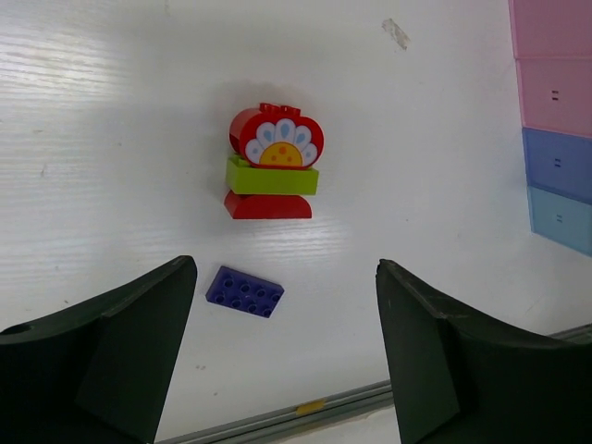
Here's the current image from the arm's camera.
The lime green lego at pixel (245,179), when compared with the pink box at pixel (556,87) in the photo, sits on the left.
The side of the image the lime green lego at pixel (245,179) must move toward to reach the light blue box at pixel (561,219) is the right.
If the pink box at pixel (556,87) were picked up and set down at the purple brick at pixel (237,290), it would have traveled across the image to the left.
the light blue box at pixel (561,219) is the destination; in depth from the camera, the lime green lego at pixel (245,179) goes farther
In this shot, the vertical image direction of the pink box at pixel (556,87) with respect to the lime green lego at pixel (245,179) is up.
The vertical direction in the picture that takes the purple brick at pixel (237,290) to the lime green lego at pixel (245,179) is up.
